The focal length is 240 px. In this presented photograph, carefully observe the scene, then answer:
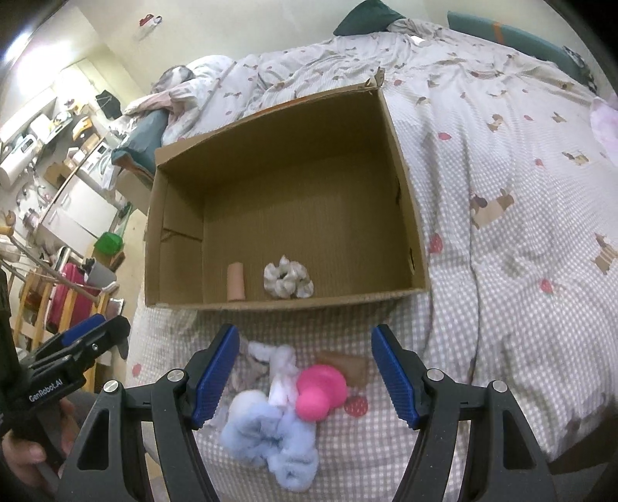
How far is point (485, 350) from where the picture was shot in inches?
5.93

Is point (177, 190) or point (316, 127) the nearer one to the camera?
point (316, 127)

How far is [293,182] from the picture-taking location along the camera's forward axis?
0.292 m

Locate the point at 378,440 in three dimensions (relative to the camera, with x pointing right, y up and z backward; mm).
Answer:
(61, -147, -157)

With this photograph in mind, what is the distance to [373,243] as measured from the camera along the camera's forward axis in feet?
0.818

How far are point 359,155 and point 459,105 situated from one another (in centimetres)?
29.5

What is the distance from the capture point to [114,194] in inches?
28.60

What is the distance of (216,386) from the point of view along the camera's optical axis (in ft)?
0.272

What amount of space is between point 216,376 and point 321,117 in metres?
0.234

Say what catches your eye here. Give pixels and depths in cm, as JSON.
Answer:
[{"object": "white scrunchie", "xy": [288, 277], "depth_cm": 24.1}, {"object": "pink squishy toy", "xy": [319, 392], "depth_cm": 17.7}, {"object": "brown pouch", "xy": [353, 367], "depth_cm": 19.3}, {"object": "open cardboard box", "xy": [402, 185], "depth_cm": 16.9}, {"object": "tan roll", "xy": [236, 282], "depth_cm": 29.0}]

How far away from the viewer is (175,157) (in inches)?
9.33

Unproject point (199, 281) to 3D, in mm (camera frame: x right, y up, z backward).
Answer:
(-155, -20, -315)

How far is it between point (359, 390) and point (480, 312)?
13.0 cm

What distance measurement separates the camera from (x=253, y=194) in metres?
0.310

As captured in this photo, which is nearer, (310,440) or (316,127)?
(310,440)

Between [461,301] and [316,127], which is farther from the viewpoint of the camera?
[316,127]

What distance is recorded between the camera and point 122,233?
1.787 meters

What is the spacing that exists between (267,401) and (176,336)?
0.178 meters
